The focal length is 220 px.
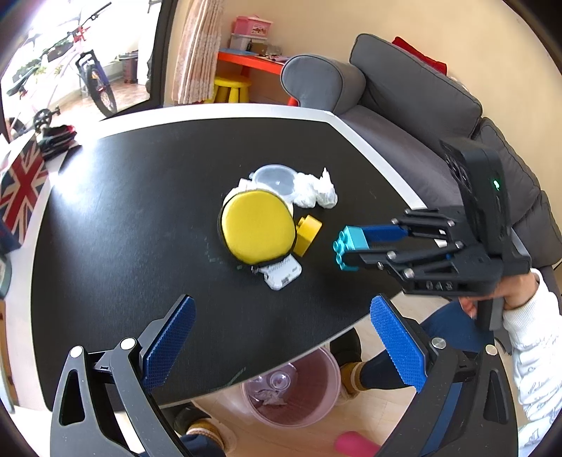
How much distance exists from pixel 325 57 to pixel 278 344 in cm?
81.1

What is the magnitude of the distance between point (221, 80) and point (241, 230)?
1.353 metres

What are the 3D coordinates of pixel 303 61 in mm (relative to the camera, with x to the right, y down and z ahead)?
(66, -578, 526)

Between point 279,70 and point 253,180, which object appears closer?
point 253,180

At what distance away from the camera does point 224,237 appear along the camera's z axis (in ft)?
0.625

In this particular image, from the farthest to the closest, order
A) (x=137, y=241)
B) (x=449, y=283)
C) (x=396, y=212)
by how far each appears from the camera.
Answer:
(x=396, y=212) → (x=137, y=241) → (x=449, y=283)

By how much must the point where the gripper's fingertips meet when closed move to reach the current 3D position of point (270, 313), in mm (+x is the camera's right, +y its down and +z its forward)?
(-12, 36, 66)

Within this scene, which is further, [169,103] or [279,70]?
[169,103]

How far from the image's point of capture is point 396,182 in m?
0.437

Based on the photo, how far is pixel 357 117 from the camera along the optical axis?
2.329 feet

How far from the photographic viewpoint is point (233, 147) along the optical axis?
33.6 centimetres

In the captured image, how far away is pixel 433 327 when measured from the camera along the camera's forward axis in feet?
0.933

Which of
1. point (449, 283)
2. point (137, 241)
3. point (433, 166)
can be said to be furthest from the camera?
point (433, 166)

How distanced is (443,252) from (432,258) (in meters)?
0.011

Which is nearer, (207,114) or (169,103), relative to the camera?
(207,114)

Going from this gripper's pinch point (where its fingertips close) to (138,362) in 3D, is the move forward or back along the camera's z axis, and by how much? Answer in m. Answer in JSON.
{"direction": "back", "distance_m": 0.071}

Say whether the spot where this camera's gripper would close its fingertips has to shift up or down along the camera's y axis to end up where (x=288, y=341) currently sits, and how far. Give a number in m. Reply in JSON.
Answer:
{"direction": "down", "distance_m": 0.060}

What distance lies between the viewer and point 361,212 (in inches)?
12.86

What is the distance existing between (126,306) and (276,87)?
1.671 metres

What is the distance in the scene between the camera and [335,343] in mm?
592

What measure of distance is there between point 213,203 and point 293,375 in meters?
0.530

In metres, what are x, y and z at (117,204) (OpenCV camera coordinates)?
(-0.210, -0.043, 0.211)

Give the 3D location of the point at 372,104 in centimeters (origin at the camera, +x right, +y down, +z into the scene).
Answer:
(47.3, -71.1, 91.0)

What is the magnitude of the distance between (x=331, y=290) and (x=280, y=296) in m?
0.058

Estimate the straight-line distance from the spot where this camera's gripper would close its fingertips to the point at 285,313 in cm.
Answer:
8.0

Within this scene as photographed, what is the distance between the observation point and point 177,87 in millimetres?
972

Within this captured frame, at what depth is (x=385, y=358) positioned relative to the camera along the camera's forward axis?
0.384 m
